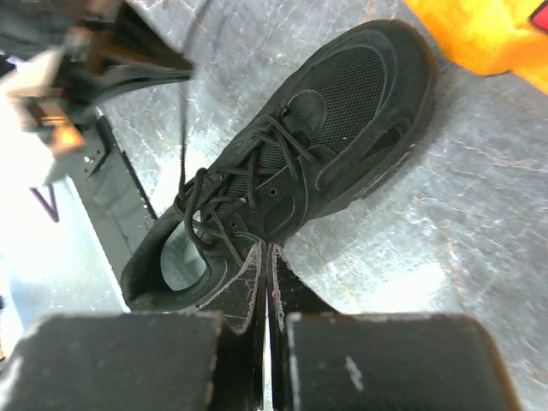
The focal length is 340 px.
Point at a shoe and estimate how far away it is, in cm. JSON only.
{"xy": [343, 122], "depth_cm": 19.6}
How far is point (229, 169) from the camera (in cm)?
20.8
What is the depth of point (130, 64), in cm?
24.3
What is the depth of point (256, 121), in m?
0.23
